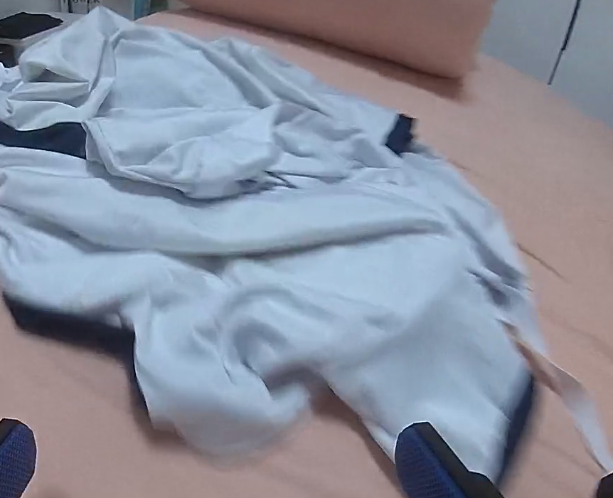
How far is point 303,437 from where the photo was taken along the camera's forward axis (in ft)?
0.718

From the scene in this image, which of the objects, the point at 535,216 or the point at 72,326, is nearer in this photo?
the point at 72,326

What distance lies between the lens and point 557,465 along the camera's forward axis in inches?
9.48

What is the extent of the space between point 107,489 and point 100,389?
5.8cm

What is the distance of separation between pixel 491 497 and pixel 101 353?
0.704ft

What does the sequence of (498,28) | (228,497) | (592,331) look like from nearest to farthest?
1. (228,497)
2. (592,331)
3. (498,28)

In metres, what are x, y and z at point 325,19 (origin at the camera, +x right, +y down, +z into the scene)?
(0.043, -0.348, 0.605)

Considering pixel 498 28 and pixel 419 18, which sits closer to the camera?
pixel 419 18

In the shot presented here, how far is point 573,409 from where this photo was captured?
28.0 cm

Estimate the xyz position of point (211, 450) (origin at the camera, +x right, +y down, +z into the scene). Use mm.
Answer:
(-45, 100, 198)

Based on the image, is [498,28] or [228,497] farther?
[498,28]

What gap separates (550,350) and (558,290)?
0.308ft

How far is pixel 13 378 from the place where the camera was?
0.643 feet

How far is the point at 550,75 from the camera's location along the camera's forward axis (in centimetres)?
155.0

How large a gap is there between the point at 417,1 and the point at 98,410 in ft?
2.049

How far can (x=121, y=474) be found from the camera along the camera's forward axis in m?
0.177

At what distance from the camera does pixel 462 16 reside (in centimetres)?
54.1

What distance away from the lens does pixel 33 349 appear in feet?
0.700

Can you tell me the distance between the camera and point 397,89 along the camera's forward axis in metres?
0.627

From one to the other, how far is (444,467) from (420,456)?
0.011 metres

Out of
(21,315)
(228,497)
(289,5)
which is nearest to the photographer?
(228,497)

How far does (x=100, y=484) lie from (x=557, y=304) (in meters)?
0.402

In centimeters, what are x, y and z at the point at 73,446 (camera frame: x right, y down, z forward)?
(-11.3, 9.8, 18.0)
